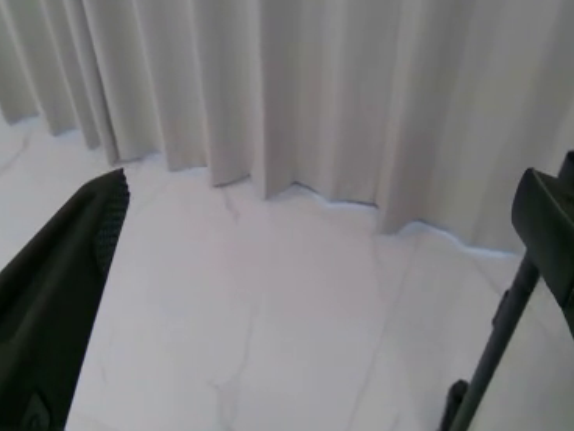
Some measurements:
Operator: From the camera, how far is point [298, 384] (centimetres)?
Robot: 109.7 centimetres.
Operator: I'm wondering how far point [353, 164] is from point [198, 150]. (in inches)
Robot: 19.1 inches.
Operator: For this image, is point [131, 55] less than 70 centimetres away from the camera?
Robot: No.
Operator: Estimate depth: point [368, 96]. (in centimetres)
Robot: 121.3 centimetres.
